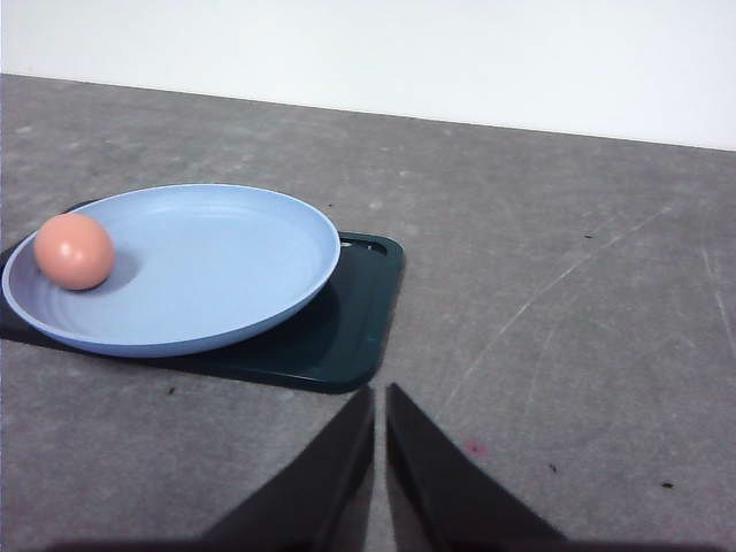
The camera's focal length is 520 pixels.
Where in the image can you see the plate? (x=183, y=269)
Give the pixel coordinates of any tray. (x=334, y=344)
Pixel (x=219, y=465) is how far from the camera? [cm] 23.7 centimetres
